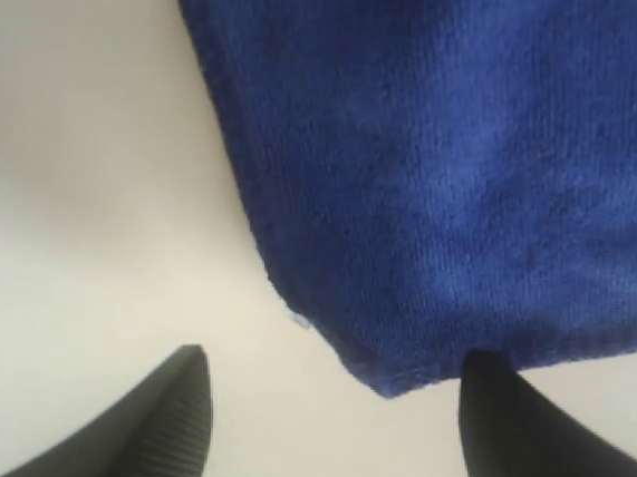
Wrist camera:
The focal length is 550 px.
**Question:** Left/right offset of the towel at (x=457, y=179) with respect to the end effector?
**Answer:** My estimate is 0.025 m right.

